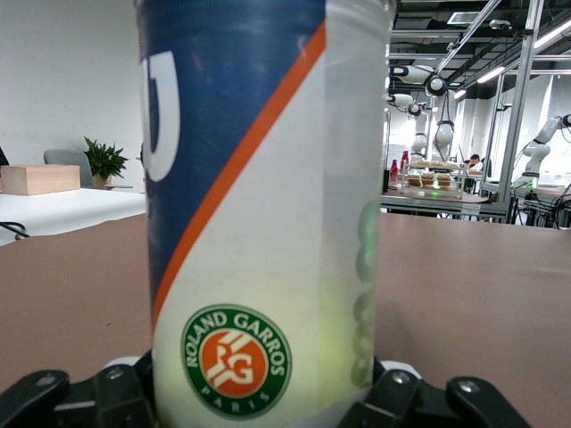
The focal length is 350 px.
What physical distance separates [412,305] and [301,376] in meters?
0.368

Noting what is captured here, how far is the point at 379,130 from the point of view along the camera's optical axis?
0.092 metres

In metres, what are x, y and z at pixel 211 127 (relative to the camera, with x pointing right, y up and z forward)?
(-0.018, 0.021, 0.080)

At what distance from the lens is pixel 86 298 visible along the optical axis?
38.5 centimetres

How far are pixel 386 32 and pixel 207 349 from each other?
0.095 meters

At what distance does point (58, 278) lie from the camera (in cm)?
43.5

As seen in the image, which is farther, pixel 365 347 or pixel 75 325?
pixel 75 325

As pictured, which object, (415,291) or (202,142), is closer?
(202,142)

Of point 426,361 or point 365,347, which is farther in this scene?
point 426,361

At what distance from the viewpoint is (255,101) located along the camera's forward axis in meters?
0.078

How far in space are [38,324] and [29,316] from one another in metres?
0.022

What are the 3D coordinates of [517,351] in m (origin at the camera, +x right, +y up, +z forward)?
(0.217, -0.127, 0.325)

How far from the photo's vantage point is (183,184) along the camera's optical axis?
0.084 meters

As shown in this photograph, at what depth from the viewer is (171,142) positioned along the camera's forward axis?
0.084 m

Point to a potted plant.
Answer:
(103,160)

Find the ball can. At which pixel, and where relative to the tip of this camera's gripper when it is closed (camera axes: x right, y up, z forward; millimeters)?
[260,205], offset (4, 65, -82)

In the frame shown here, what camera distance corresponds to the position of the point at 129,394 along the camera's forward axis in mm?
97

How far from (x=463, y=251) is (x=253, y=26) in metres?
0.723

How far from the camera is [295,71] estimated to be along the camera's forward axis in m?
0.078
